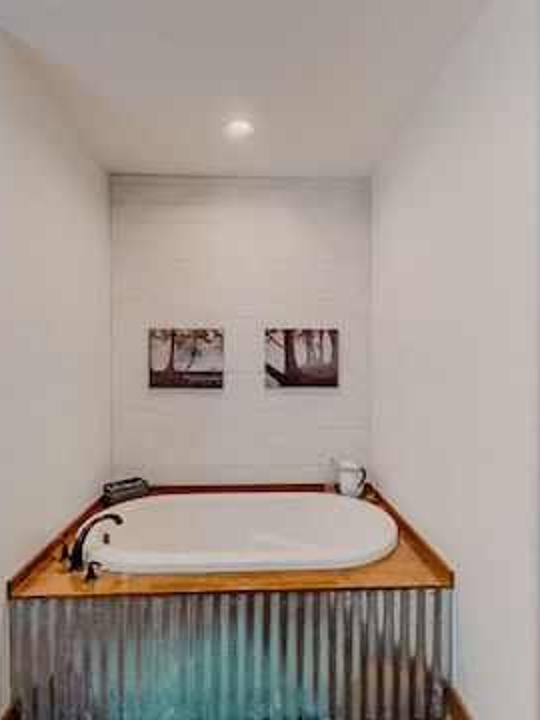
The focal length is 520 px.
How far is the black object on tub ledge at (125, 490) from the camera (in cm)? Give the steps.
Edges: (100, 499), (150, 484)
Physical size ≈ 29.1 cm
Apparent size = sqrt((150 - 100)^2 + (499 - 484)^2) = 52 px
Depth = focal length * physical size / apparent size = 520 * 29.1 / 52 = 291.0 cm
